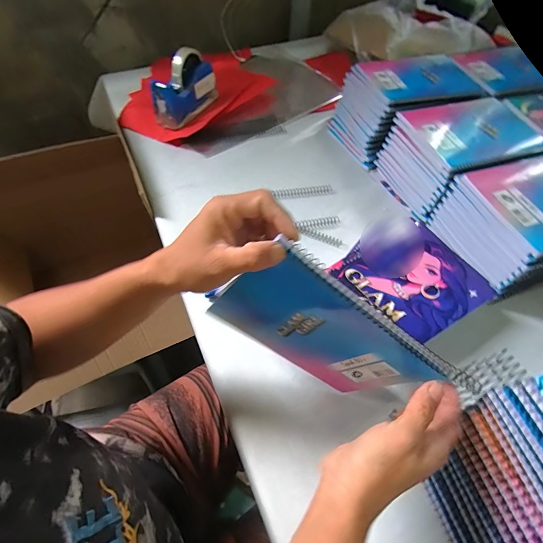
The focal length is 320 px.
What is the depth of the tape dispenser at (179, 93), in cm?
68.2
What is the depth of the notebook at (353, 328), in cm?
31.6
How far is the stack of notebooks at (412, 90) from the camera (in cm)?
65.5
